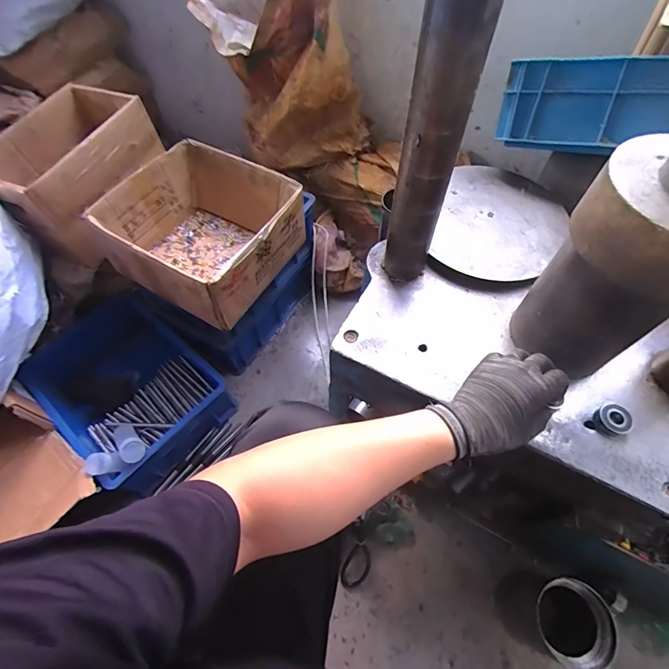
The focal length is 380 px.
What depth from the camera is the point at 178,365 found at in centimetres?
94.4

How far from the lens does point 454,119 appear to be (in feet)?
1.27

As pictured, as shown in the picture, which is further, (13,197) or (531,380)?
(13,197)

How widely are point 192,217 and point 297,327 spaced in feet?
1.33

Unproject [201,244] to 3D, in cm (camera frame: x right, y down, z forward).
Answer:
(-29.2, -19.7, 83.6)

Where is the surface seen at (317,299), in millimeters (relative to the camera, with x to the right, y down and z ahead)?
(-48, -96, 1055)

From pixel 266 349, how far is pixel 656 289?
0.85m

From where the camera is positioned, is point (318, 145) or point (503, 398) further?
point (318, 145)

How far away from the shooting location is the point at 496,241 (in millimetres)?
617

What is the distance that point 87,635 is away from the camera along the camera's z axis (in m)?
0.19

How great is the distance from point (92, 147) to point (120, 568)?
0.77 meters

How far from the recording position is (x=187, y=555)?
26.7 cm

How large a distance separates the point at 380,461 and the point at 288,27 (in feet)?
3.11

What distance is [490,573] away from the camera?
0.77 meters

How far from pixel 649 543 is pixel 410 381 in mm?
450

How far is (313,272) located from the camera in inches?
41.13

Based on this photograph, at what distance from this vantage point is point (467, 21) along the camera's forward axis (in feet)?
1.04

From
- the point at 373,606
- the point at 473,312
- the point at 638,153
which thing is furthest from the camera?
the point at 373,606

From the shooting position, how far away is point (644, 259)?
328 millimetres

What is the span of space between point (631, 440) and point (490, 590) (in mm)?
477

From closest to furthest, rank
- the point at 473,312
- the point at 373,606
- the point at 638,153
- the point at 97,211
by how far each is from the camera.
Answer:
the point at 638,153
the point at 473,312
the point at 97,211
the point at 373,606

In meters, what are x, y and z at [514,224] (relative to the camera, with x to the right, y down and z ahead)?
(0.300, -0.184, 0.635)

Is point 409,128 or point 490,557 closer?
point 409,128
